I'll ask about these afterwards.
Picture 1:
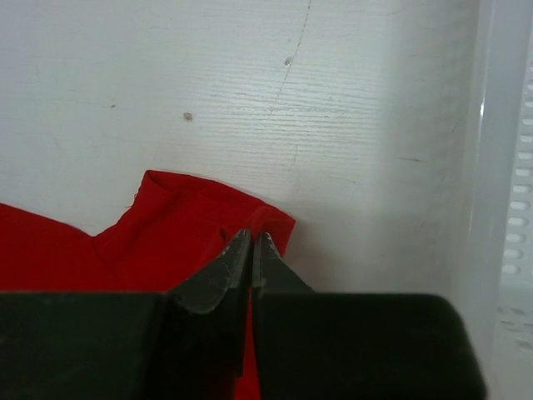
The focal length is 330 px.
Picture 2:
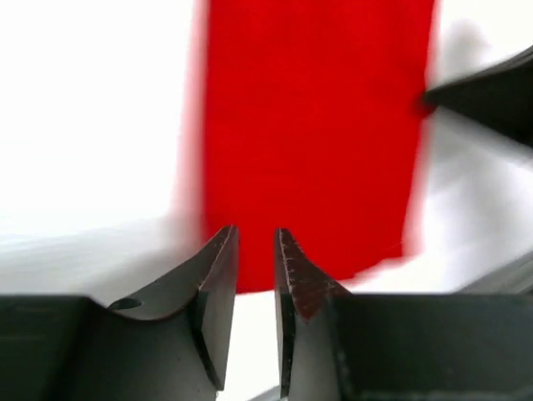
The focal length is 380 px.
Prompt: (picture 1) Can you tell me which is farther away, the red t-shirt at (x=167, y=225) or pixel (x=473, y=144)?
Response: The red t-shirt at (x=167, y=225)

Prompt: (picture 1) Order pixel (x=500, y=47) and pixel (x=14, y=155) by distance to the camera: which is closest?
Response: Pixel (x=500, y=47)

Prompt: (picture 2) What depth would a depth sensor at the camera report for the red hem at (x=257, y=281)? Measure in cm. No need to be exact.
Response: 22 cm

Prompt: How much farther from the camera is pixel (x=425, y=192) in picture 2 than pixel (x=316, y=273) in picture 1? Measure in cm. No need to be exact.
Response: 10 cm

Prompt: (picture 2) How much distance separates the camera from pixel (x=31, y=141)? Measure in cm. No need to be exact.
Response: 15 cm

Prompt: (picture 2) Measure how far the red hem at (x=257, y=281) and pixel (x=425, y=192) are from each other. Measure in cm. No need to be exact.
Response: 17 cm

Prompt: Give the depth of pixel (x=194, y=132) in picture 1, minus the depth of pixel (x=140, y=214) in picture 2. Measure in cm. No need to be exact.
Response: 4 cm

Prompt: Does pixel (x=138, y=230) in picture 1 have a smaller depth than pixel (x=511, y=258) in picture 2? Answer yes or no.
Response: Yes

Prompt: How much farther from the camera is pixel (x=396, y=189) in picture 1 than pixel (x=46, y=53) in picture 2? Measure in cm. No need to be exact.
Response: 5 cm

